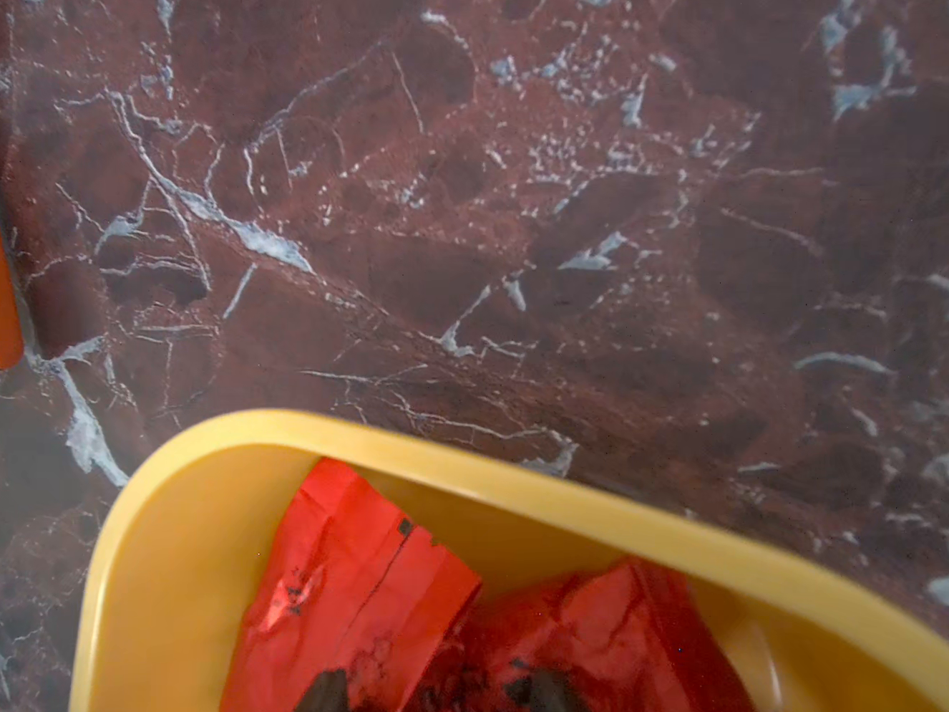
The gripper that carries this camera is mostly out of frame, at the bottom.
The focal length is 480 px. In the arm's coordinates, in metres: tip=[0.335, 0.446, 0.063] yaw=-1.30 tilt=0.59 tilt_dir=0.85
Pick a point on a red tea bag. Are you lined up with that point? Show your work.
Red tea bag: pixel (617, 667)
Spot straight below the gripper: (444, 688)
Gap right in the image ≈ 0.033 m
Gap up in the image ≈ 0.005 m
Image right, in the arm's axes = (cos(yaw), sin(yaw)) = (cos(-1.30), sin(-1.30)) = (0.267, -0.964)
Image up, in the arm's axes = (-sin(yaw), cos(yaw)) = (0.964, 0.267)
Move = gap right × image right + gap up × image up = 0.033 × (0.267, -0.964) + 0.005 × (0.964, 0.267) = (0.014, -0.030) m
New position = tip + move = (0.335, 0.446) + (0.014, -0.030) = (0.349, 0.416) m
Length of the move = √(0.014² + (-0.030)²) = 0.033 m
Lined up (within 0.02 m)? 0.033 ≥ 0.02, so no
